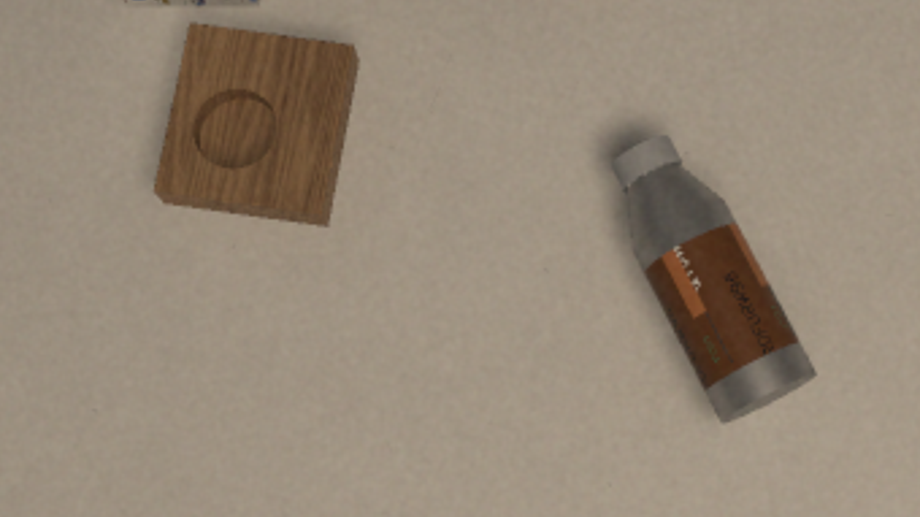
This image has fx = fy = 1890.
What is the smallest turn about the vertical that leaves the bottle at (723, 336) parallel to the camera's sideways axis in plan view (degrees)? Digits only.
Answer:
65
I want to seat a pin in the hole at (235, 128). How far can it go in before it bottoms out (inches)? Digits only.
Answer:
0.6
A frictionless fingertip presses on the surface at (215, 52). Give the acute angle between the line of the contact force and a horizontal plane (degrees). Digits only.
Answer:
90
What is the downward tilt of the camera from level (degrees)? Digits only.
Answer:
77
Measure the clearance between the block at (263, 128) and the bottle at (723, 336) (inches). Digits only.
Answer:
4.9
